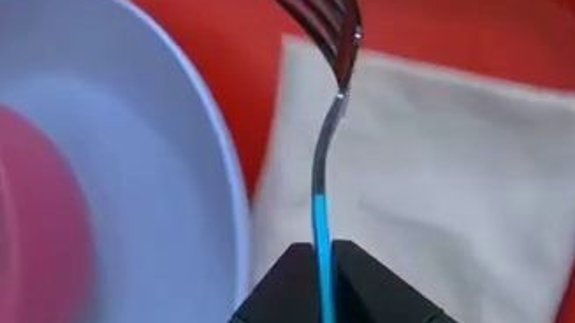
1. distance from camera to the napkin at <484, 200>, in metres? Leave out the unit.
0.205
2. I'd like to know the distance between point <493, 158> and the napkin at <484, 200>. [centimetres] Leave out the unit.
1.5
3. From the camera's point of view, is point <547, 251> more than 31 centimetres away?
no
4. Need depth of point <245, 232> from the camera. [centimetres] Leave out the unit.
21.6
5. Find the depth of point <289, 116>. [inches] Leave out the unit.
9.0
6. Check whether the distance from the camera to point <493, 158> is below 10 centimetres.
no
